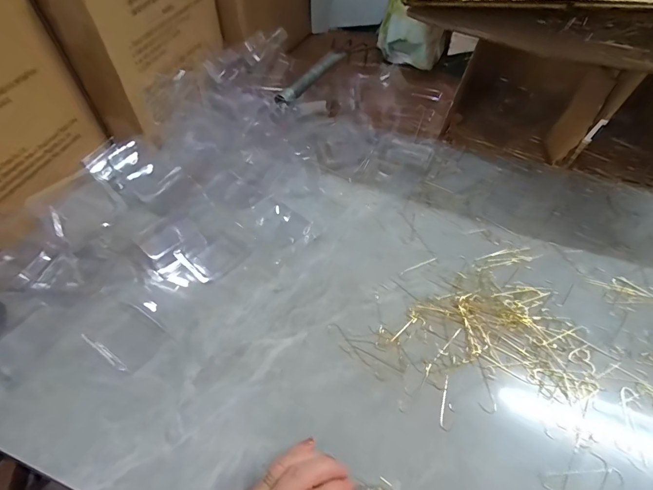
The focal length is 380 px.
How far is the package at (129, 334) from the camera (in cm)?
40.6
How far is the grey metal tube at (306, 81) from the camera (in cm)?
64.5
